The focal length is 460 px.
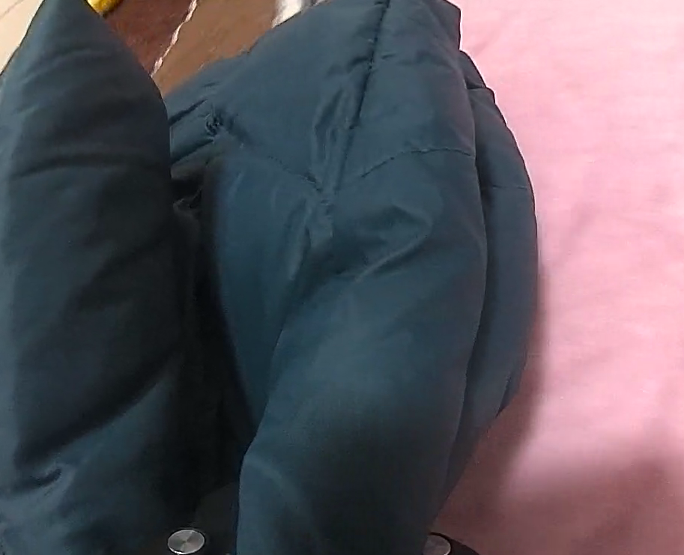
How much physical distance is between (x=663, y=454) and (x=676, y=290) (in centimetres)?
5.5

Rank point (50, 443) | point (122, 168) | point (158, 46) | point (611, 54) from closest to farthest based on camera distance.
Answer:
point (50, 443) < point (122, 168) < point (611, 54) < point (158, 46)

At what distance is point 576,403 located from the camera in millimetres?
134

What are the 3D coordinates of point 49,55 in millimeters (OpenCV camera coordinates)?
(-80, -68, 102)

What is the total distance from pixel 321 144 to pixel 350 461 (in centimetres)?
7.6

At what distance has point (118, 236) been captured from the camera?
10.4cm

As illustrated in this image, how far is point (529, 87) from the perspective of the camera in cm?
20.5

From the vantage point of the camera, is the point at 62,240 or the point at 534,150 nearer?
the point at 62,240

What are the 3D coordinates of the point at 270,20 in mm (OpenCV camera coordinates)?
(-72, -290, 455)

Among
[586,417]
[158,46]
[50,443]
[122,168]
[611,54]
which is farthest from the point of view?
[158,46]

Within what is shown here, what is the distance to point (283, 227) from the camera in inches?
4.31

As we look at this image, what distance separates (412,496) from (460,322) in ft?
0.117

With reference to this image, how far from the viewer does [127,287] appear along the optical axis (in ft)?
0.341

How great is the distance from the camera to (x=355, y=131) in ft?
0.358

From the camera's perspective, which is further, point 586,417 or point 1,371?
point 586,417

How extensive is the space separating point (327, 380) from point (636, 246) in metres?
0.130

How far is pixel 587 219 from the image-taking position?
16.0 centimetres

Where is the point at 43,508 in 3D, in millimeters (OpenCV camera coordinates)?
(-66, 49, 76)

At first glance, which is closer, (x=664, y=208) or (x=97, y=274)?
(x=97, y=274)

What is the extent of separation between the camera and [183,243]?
4.86 inches

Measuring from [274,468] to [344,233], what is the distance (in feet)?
0.163

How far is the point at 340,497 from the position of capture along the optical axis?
2.76 inches

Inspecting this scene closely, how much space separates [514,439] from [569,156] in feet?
0.387
